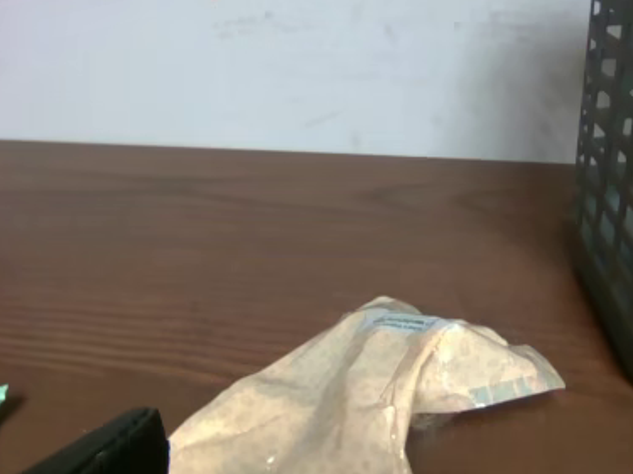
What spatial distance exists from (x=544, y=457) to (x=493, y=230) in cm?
23.3

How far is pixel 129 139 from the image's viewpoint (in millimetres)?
658

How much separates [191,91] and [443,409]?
0.467 metres

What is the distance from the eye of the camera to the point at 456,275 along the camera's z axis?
0.411 metres

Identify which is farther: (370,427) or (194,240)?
(194,240)

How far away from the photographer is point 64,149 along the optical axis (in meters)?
0.655

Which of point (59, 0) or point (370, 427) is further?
point (59, 0)

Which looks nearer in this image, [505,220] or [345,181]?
[505,220]

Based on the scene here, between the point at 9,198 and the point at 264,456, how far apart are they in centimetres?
41.8

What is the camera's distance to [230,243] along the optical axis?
1.524 feet

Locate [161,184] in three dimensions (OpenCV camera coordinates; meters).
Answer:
(-0.153, -0.052, 0.568)

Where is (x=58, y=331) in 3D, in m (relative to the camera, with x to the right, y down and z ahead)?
(-0.168, 0.062, 0.379)

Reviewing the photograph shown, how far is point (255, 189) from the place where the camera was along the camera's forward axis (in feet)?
1.803

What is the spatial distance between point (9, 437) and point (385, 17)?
0.456 m

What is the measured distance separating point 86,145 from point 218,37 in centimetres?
21.0

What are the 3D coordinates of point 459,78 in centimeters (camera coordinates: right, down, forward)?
(14.7, -16.2, 54.9)

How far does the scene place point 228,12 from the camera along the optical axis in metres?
0.562

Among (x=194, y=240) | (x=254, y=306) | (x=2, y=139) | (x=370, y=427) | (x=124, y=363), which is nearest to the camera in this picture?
(x=370, y=427)

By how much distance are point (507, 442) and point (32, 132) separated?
0.629 metres

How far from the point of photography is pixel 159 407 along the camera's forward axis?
0.317m

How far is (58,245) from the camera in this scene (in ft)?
1.552

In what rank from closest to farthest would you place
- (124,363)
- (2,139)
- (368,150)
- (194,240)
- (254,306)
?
1. (124,363)
2. (254,306)
3. (194,240)
4. (368,150)
5. (2,139)

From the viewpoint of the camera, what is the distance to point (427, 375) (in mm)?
267
